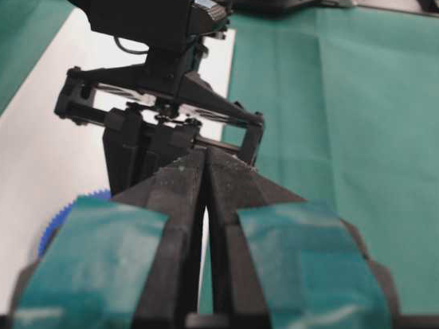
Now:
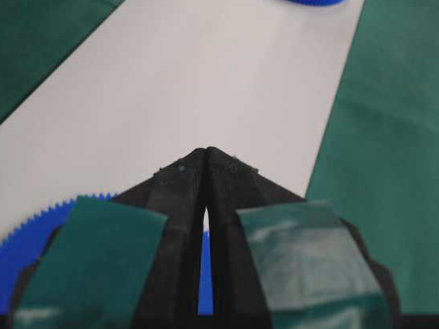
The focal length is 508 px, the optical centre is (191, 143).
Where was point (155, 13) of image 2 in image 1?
[37, 115]
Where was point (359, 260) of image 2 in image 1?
on the gripper
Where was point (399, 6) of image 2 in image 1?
[265, 49]
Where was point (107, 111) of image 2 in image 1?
[4, 226]
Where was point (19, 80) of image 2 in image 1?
out of view
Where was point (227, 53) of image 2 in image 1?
hidden
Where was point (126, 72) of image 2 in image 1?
[17, 181]
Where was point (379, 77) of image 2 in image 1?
hidden
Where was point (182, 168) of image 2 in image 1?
on the gripper
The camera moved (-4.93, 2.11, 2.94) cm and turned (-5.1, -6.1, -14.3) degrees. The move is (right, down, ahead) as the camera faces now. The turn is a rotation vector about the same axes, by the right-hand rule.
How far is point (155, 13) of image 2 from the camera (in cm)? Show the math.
Same point in image 1: (37, 115)
Lens distortion: small
Corrected for the turn = (37, 115) rotated by (5.1, 6.1, 14.3) degrees = (109, 41)
Parallax in x = 109 − 155 = -46 px
Pixels from centre = 109 − 191 = -82 px
Depth = (focal length × move right − pixels from centre × move ahead) / parallax = (508 × (-4.93) − (-82) × 2.94) / (-46) = (-2504.44 − (-241.08)) / (-46) = -2263.36 / (-46) = 49.2 cm
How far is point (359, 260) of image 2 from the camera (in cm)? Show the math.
Same point in image 1: it moves with the camera, so can't triangulate
Depth ≈ 7.5 cm
